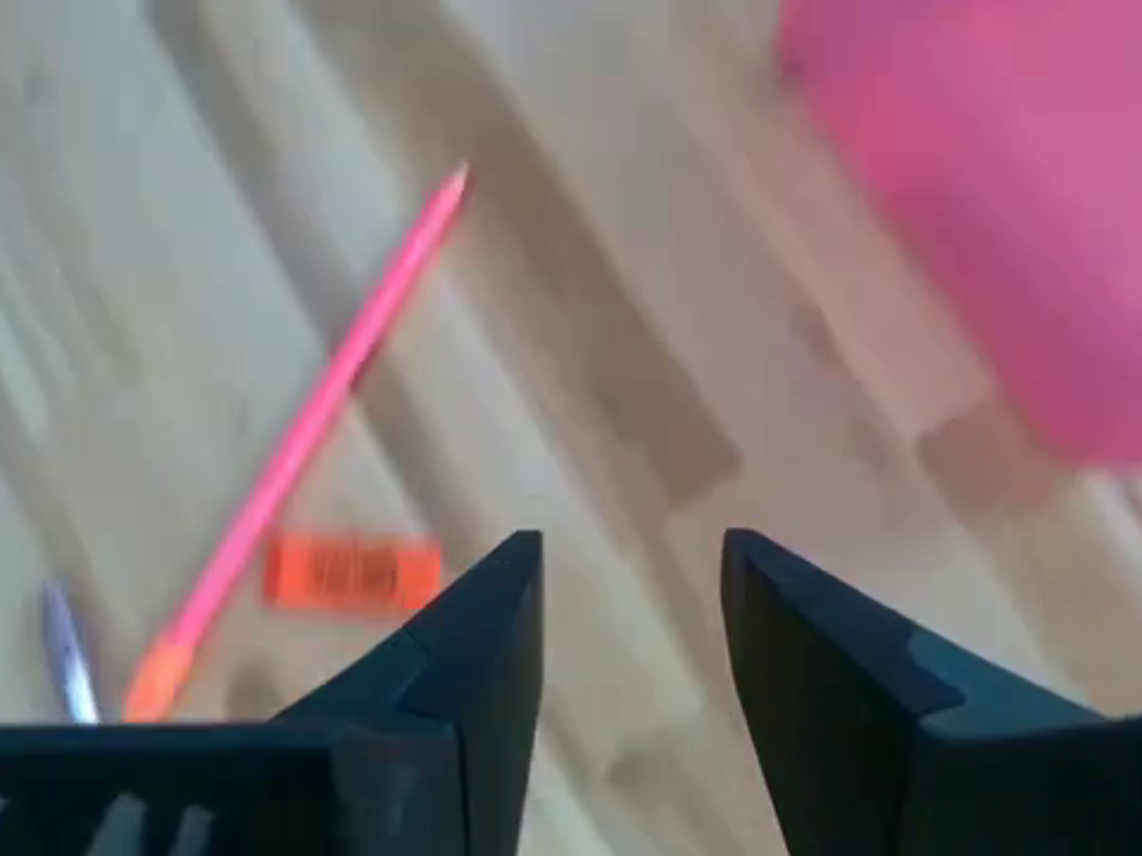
Looking at the picture, what's the actual width of the orange eraser at (334, 571), in metres? Tell me briefly.
Answer:
Around 0.021 metres across.
What's the real length of the orange eraser at (334, 571), longest dimension, in metres? Tell me briefly.
Answer:
I'd guess 0.049 metres.
Can you tell how far the pink bin is from the camera, in metres? Tell me briefly.
Answer:
0.242 metres, roughly.
How much distance separates the camera from the orange eraser at (334, 571), in metres? Tell me briefly.
Answer:
0.216 metres or so.
